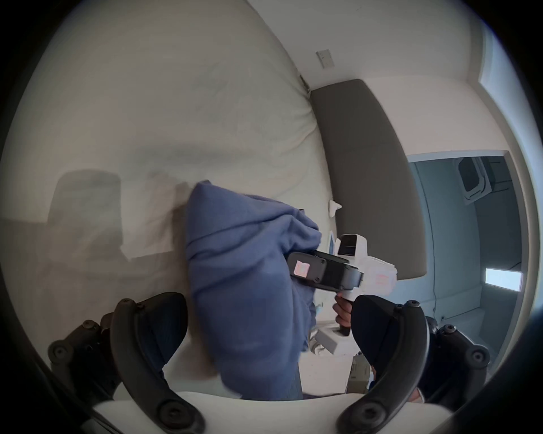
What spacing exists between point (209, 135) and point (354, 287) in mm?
273

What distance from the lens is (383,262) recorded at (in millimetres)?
224

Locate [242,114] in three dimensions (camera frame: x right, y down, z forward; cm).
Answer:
(-3.9, -13.8, 18.5)

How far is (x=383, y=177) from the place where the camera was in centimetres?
70.6

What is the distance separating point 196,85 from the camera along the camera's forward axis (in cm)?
11.7

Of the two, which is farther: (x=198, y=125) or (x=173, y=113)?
(x=198, y=125)

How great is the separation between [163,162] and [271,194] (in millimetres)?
152

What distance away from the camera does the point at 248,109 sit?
0.659 feet

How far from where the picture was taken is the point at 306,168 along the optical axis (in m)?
0.419

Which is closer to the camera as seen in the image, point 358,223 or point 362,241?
point 362,241

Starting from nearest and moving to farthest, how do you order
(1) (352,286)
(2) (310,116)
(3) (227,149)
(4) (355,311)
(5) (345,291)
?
1. (4) (355,311)
2. (3) (227,149)
3. (1) (352,286)
4. (5) (345,291)
5. (2) (310,116)

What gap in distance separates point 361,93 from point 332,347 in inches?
55.57

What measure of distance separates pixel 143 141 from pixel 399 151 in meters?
1.046

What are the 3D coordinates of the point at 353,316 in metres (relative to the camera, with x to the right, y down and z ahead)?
(0.054, 0.065, 0.084)

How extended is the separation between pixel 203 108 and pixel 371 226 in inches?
32.66

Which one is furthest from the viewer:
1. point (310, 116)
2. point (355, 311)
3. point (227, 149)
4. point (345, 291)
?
point (310, 116)

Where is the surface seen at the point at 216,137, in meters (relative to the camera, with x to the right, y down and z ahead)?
(-0.055, -0.080, 0.141)

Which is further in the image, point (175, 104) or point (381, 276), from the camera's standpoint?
point (381, 276)

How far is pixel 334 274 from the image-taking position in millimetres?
201

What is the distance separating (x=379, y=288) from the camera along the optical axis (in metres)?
0.216

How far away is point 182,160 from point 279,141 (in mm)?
218

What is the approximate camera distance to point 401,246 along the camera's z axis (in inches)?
24.19

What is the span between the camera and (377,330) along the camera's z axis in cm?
5.7
